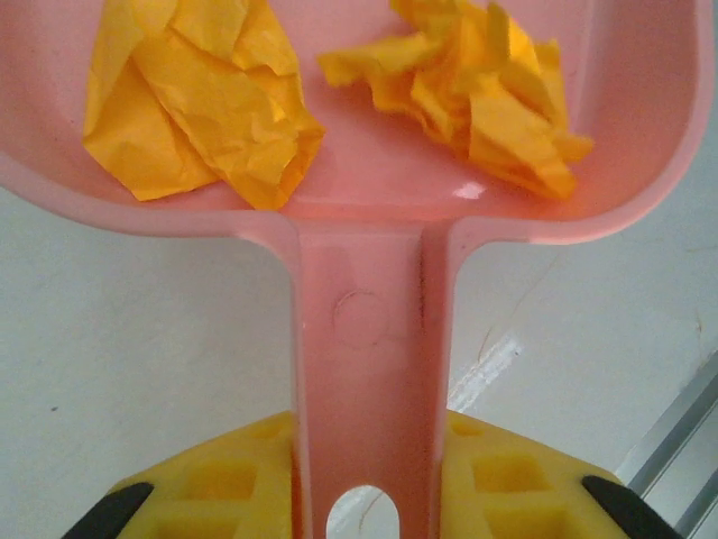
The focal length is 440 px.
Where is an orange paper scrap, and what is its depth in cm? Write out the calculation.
Position in the image: (195, 100)
Edges: (87, 92), (304, 107)
Span in the image = sqrt((304 - 87)^2 + (107 - 92)^2) = 218 px
Actual span: about 4.3 cm
Depth = focal length * actual span / span in the image = 440 * 4.3 / 218 = 8.7 cm
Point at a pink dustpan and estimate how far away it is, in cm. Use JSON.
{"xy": [375, 235], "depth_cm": 7.1}
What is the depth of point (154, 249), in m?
0.164
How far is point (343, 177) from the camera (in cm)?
10.4
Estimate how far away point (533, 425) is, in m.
0.191
